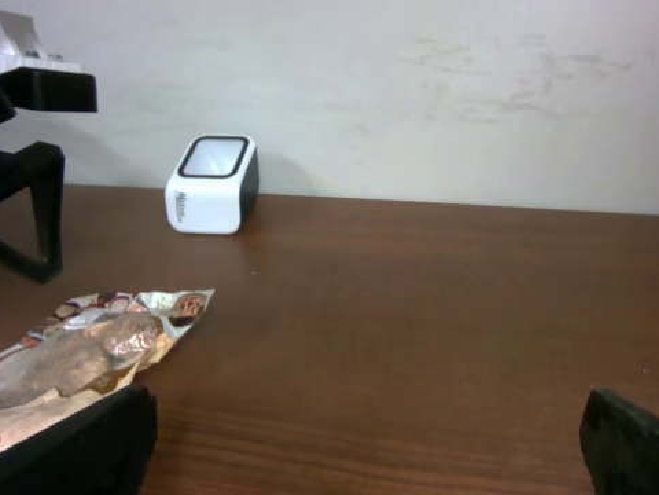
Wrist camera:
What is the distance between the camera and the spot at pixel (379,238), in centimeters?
53.0

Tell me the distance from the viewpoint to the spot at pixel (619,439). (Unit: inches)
3.0

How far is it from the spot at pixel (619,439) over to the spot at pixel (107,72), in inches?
28.0

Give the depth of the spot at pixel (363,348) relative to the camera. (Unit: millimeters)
362

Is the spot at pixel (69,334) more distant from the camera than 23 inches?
no

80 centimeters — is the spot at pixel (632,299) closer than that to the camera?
yes

